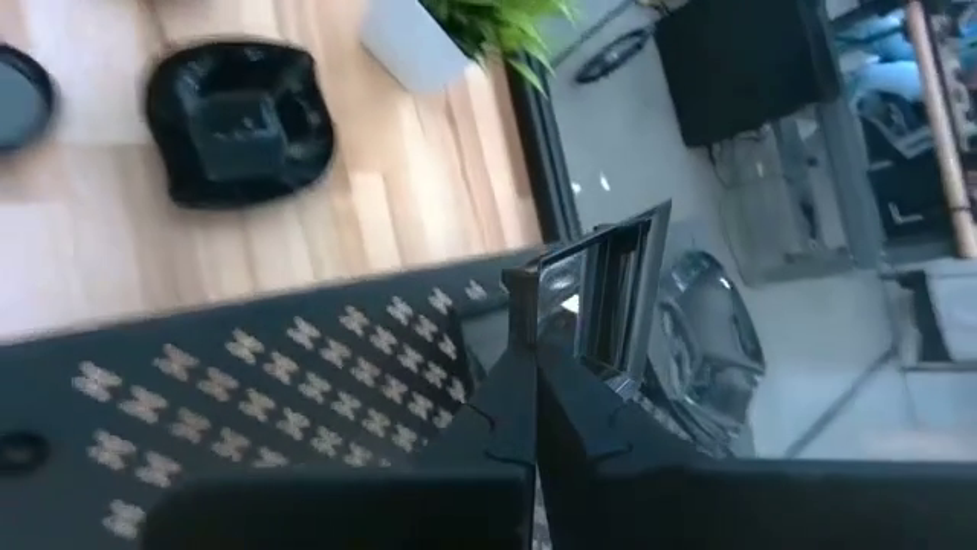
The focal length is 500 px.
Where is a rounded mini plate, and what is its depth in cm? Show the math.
Location: (28, 93)
Opposite edges: (28, 55), (28, 144)
Span in pixels = 144 - 55 = 89 px
Actual span ≈ 3.9 cm
Distance = focal length * actual span / span in pixels = 500 * 3.9 / 89 = 21.9 cm
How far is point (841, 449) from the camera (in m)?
2.917
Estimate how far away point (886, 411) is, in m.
3.467
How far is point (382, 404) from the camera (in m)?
0.153
